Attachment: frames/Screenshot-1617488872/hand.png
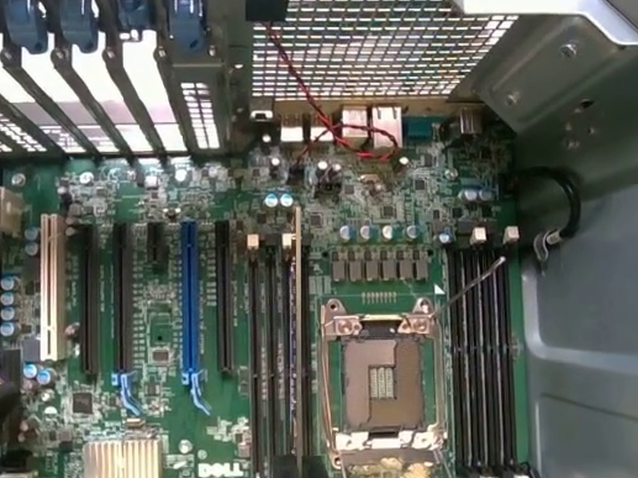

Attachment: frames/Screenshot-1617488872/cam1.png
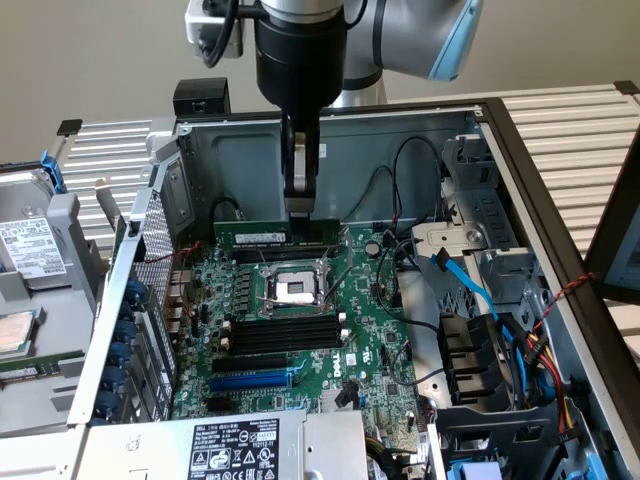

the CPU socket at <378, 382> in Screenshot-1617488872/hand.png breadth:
8 cm.
